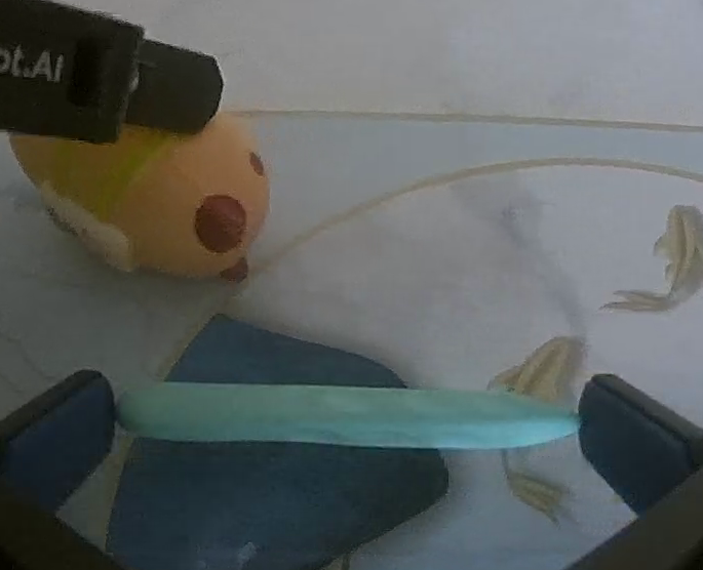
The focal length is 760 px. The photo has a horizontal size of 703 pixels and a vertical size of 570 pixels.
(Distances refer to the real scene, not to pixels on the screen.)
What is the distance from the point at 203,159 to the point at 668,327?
12.6 cm

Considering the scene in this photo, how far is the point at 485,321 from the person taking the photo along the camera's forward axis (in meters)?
0.193

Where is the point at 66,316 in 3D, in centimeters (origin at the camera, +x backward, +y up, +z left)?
(-19.1, -0.9, 7.4)

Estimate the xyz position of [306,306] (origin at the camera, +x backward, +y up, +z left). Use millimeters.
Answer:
(-195, -5, 11)

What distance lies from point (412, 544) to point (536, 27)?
0.709ft

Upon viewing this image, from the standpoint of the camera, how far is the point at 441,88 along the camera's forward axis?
0.260 metres

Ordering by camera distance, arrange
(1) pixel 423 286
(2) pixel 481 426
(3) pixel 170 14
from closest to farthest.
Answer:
(2) pixel 481 426
(1) pixel 423 286
(3) pixel 170 14

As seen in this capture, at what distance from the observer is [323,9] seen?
294 mm

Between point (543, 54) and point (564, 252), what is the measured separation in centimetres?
10.3

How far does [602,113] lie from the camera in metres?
0.252

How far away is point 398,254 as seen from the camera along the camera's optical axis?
20.8 cm

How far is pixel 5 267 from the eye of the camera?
0.661 feet

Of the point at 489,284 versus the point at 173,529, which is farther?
the point at 489,284

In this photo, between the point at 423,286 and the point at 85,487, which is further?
the point at 423,286

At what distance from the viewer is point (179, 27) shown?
0.934 feet

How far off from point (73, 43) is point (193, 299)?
112 mm

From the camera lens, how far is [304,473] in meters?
0.164

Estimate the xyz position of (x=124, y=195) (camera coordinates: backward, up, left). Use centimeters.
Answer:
(-16.8, 2.0, 5.2)

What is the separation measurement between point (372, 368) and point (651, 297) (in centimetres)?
7.9

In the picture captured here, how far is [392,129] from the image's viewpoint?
0.800ft

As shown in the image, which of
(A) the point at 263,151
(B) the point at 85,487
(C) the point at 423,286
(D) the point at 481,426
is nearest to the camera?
(D) the point at 481,426

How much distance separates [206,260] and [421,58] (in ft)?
0.432

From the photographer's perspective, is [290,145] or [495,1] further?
[495,1]
